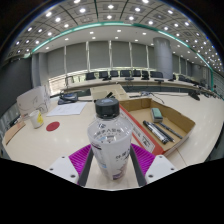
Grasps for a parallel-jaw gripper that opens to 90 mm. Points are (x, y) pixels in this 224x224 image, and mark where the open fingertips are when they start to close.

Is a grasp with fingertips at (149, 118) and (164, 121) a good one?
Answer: Yes

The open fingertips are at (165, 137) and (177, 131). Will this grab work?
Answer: No

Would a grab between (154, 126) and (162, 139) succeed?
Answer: No

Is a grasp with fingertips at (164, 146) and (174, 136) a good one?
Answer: No

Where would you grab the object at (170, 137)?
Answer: [[150, 135], [163, 128]]

